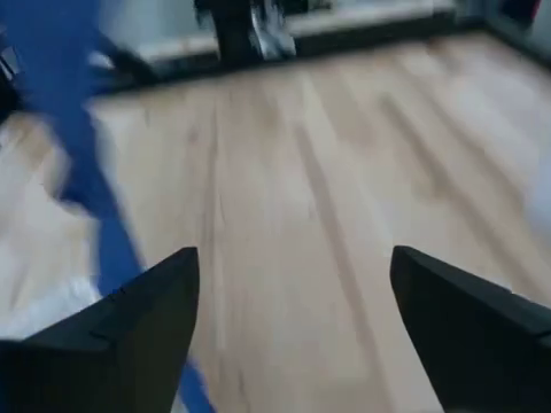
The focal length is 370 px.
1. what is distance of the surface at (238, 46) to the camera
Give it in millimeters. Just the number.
541
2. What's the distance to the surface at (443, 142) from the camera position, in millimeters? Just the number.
386
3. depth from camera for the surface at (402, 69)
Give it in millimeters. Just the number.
511
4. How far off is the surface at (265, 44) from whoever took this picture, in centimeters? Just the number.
55.2
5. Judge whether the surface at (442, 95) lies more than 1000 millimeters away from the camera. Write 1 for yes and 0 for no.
0
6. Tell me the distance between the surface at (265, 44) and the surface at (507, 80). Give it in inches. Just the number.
12.8
